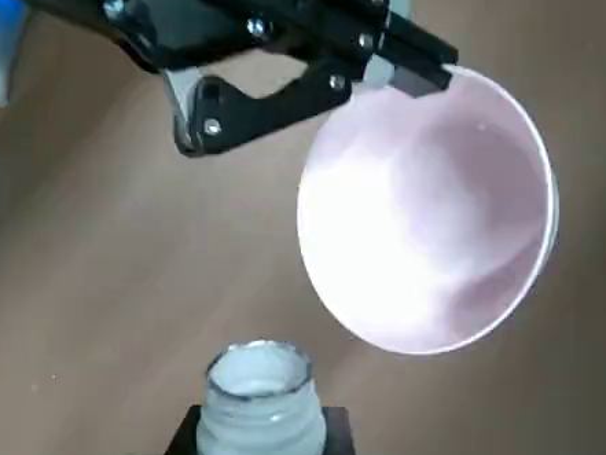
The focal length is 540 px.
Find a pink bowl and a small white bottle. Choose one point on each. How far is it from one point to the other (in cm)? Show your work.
Pink bowl: at (428, 194), depth ≈ 27.0 cm
Small white bottle: at (263, 425), depth ≈ 12.2 cm
Gap in the image plane ≈ 10.3 cm
Depth gap = 27.0 − 12.2 = 14.8 cm
Distance = √(gap in the image plane² + depth gap²) = √(10.3² + 14.8²) = 18.0 cm
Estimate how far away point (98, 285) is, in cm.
55.4
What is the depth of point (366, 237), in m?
0.280
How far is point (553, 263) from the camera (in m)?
0.413
